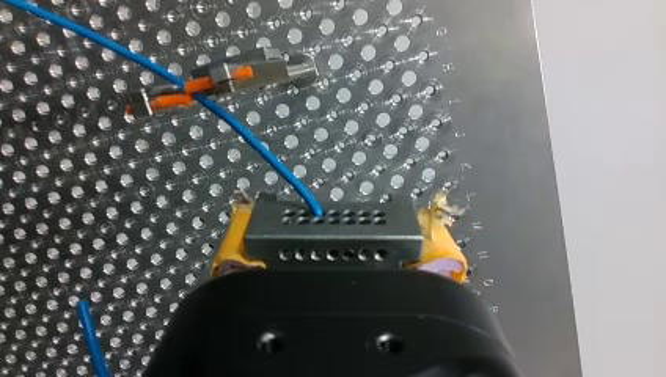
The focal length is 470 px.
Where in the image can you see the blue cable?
[242,129]

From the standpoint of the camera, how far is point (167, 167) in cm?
32.2

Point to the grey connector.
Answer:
(314,244)

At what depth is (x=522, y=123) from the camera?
0.282 meters

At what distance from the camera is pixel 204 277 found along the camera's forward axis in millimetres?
344

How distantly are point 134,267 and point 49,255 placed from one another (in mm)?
68

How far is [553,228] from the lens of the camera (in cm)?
29.9

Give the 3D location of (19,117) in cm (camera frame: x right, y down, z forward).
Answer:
(-21.6, -5.3, 32.6)

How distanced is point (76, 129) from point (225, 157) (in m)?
0.106

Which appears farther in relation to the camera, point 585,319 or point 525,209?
point 585,319

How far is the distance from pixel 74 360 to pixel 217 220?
0.184 meters

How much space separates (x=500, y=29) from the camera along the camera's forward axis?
0.880ft

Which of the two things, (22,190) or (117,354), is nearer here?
(22,190)

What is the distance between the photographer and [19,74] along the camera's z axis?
31.7 centimetres

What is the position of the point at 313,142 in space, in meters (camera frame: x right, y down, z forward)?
(-0.012, -0.033, 0.303)

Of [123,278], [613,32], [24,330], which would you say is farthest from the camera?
[24,330]

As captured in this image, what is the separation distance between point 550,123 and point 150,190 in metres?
0.269

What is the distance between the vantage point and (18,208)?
348 mm

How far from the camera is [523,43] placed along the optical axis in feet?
0.882
